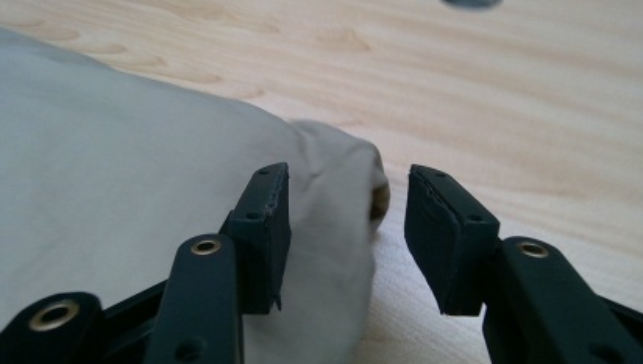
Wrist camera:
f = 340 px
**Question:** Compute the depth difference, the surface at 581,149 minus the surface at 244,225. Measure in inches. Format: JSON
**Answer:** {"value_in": 3.9}

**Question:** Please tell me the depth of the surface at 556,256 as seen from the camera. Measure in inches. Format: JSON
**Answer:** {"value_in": 2.6}

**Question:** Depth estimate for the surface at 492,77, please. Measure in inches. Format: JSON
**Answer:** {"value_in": 8.0}

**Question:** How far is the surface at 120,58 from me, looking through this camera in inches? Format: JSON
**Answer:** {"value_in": 9.3}

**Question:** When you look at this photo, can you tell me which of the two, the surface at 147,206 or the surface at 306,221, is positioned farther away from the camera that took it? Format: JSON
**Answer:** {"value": "surface at 147,206"}

